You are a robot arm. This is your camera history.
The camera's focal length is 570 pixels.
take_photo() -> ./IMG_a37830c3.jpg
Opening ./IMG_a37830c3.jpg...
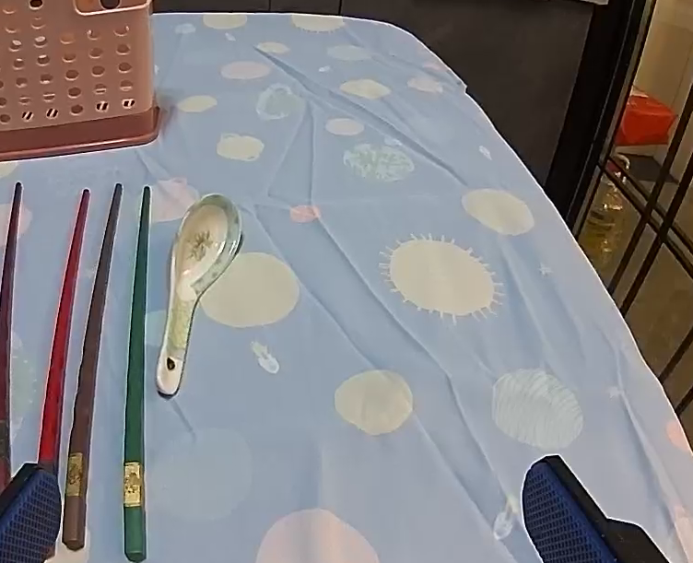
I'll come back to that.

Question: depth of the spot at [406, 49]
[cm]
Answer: about 61.3 centimetres

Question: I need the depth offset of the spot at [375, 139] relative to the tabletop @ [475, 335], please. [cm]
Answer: about 14.2 centimetres

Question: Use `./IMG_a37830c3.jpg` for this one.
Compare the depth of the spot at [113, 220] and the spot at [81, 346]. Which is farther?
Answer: the spot at [113, 220]

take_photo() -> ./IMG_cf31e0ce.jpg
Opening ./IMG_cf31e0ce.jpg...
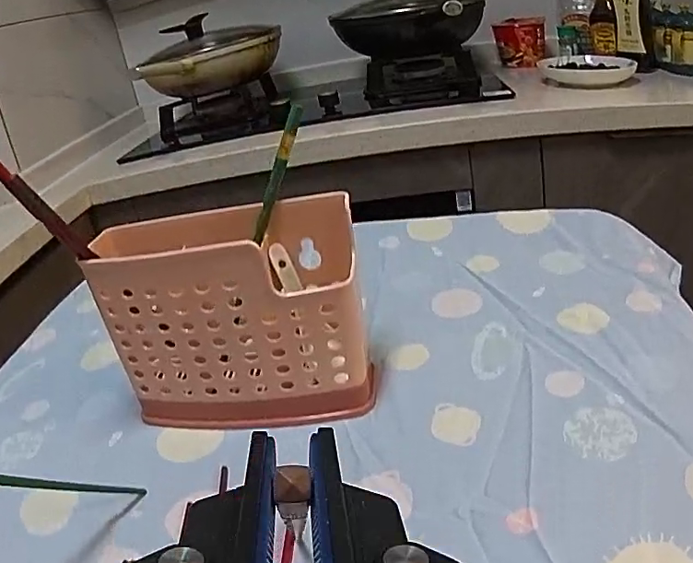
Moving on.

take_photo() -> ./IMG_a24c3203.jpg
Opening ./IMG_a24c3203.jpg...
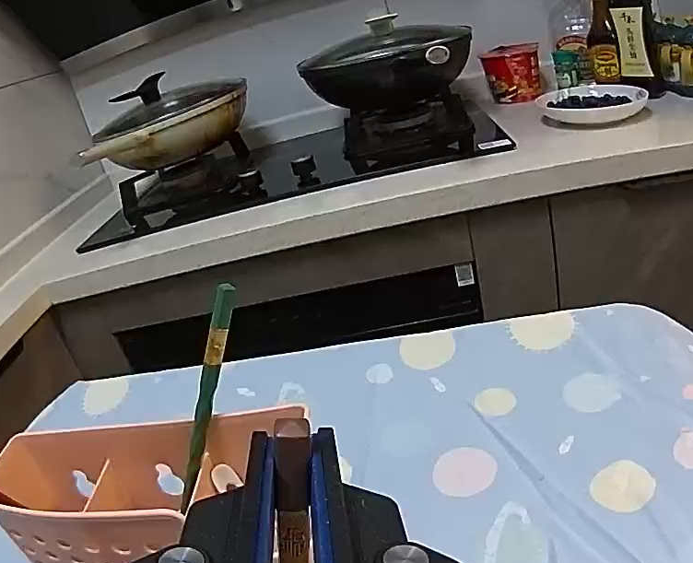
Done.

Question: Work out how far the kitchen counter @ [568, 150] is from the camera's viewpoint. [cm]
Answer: about 76.9 centimetres

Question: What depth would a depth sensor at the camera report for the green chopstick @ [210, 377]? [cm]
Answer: about 26.3 centimetres

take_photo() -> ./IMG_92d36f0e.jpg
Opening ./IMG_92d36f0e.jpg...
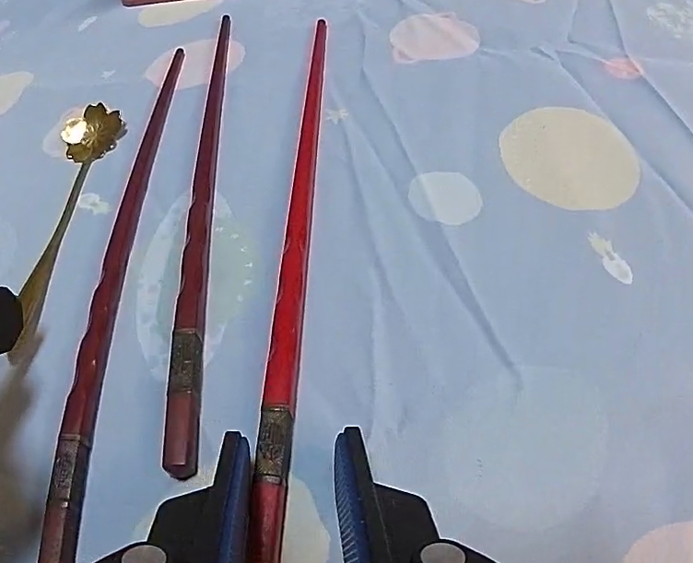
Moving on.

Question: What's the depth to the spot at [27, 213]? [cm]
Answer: about 19.7 centimetres

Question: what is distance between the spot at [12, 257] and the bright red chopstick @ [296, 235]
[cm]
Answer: about 10.6 centimetres

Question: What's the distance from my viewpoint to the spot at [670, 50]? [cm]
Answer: about 23.2 centimetres

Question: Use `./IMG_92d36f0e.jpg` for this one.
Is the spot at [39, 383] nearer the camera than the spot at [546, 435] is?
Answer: no

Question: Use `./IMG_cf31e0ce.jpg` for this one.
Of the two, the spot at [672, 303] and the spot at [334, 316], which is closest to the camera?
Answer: the spot at [334, 316]

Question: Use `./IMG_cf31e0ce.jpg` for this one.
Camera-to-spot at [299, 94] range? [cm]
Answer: about 129.6 centimetres

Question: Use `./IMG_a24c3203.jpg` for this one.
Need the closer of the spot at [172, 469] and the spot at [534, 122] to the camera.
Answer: the spot at [172, 469]

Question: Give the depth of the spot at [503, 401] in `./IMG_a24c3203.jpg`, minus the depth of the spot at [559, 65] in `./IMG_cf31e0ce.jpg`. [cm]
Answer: -58.6 centimetres

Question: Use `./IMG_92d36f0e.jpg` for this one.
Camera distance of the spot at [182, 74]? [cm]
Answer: about 24.6 centimetres

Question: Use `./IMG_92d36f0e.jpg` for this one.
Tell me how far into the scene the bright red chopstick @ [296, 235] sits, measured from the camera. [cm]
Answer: about 17.1 centimetres

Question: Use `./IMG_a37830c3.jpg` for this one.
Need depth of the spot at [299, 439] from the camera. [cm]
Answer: about 22.8 centimetres

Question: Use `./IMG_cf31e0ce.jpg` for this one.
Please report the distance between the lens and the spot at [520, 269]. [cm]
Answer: about 54.2 centimetres

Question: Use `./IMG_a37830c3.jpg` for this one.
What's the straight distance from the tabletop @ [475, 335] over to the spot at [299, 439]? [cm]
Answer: about 11.0 centimetres

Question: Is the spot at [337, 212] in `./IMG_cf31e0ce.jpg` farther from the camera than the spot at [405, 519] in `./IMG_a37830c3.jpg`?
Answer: yes

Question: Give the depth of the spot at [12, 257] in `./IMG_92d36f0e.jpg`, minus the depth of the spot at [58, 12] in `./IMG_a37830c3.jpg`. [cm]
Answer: -13.1 centimetres

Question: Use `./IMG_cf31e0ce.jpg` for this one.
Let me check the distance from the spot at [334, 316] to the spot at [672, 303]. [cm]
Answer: about 31.1 centimetres

